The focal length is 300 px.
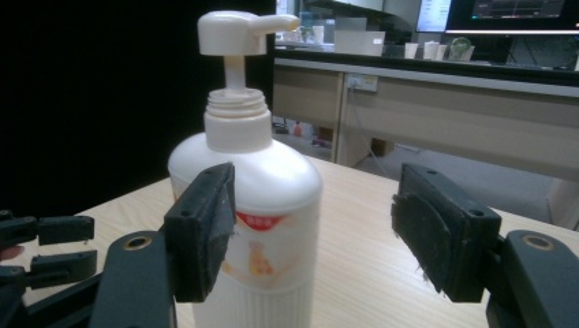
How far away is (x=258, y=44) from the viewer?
0.134m

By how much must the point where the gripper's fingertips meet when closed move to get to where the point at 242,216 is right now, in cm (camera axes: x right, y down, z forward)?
(-3.1, 1.6, 2.6)

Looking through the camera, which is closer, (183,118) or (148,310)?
(148,310)

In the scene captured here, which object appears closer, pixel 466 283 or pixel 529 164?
pixel 466 283

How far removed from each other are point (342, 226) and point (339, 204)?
0.184 ft

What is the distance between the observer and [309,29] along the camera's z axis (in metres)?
1.978

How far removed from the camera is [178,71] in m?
1.307

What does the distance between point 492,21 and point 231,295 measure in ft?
6.432

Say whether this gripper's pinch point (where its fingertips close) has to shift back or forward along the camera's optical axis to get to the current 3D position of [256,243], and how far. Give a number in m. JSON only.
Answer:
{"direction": "forward", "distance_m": 0.031}

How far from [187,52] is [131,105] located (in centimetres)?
34.7

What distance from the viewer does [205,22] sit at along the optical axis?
0.414 ft

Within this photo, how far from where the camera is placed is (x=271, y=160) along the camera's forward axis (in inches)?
5.76

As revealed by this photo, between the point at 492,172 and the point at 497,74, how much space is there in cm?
140.7

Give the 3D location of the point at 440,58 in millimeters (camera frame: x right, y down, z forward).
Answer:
(868, -612, 1681)

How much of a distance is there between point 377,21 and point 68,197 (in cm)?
484.7

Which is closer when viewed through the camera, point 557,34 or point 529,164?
point 529,164

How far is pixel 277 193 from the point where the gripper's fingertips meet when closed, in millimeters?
28

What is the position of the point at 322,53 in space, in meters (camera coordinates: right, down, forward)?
(0.137, -0.442, 1.176)

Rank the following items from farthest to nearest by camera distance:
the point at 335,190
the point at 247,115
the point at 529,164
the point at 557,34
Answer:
the point at 557,34 → the point at 529,164 → the point at 335,190 → the point at 247,115

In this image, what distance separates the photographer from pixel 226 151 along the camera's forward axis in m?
0.147

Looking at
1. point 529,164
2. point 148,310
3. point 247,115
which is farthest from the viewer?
point 529,164

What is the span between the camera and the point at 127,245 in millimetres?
65

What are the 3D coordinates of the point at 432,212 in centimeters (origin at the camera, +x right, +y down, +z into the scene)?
(3.8, 1.3, 7.9)

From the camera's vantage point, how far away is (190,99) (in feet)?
4.582

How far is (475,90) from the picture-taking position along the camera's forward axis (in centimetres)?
132.5

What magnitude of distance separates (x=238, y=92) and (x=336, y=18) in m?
5.456

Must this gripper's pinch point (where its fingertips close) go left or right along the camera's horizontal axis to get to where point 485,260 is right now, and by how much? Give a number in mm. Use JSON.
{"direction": "right", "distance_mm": 37}
